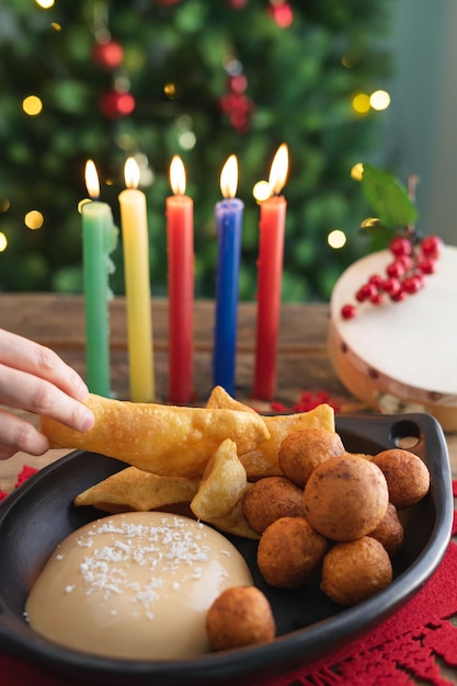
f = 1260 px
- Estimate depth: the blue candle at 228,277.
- 34.9 inches.
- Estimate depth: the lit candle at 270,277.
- 35.4 inches.
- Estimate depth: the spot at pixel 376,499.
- 26.0 inches.
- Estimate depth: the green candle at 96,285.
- 34.4 inches.
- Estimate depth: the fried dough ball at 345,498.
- 25.8 inches.
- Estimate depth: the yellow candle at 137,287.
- 34.9 inches.
